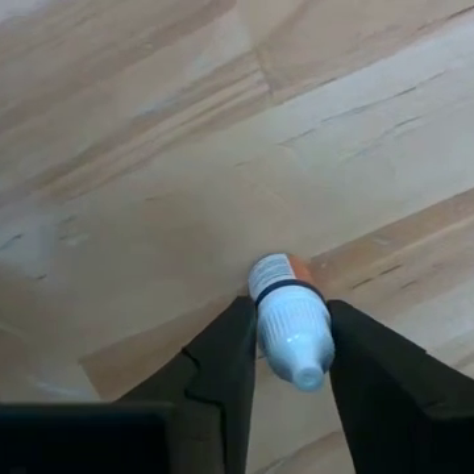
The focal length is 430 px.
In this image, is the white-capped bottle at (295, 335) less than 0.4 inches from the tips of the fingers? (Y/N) N.
